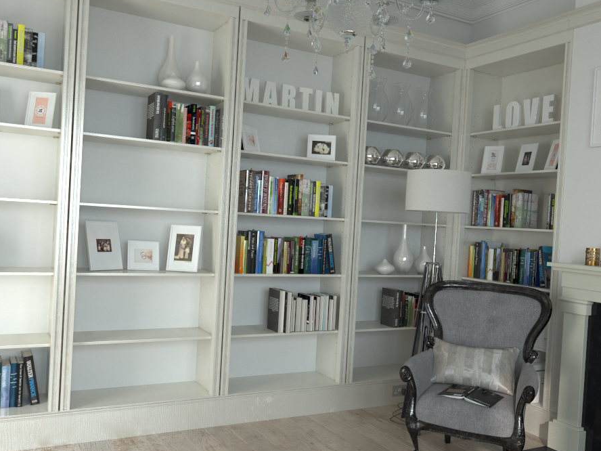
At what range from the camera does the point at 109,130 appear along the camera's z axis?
3.86 m

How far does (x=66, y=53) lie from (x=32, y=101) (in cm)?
38

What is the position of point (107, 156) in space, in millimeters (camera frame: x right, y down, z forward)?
(-1241, -445, 3863)

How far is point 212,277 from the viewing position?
13.1ft

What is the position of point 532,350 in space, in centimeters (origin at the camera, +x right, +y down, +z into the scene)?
(135, 73, 349)

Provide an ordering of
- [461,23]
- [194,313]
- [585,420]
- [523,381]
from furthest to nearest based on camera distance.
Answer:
[461,23] > [194,313] > [585,420] > [523,381]

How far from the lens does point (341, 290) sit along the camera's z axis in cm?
434

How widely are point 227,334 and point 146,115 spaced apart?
5.03ft

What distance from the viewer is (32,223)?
12.0 feet

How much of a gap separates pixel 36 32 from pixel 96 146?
739 mm

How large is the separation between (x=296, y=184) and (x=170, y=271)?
1042 mm

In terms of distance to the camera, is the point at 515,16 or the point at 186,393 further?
the point at 515,16

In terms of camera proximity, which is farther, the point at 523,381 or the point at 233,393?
the point at 233,393

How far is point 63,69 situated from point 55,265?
118cm

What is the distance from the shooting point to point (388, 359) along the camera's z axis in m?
5.00

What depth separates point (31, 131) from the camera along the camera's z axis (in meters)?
3.44

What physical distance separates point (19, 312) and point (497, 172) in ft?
11.5

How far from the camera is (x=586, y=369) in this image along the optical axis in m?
3.60

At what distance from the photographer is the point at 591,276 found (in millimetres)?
3541

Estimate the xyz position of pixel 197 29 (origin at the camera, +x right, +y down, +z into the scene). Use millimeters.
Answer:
(-706, -1339, 4122)

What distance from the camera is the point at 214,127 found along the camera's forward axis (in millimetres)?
3859

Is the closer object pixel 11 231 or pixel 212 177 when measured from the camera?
pixel 11 231

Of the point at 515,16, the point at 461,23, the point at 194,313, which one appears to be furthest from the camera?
the point at 461,23
